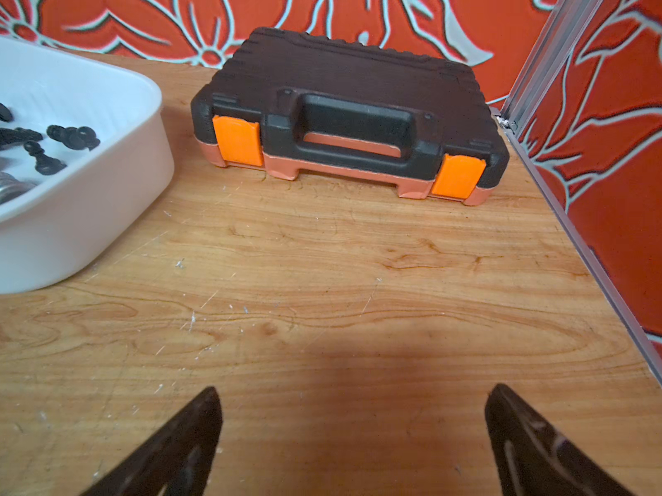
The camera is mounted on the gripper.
In gripper coordinates, the offset from the fingertips to the dark pawn @ (48, 166) is 25.0 centimeters left, 3.8 centimeters up and 16.2 centimeters forward.
Distance from the fingertips to the white storage box @ (40, 236): 18.3 centimeters.
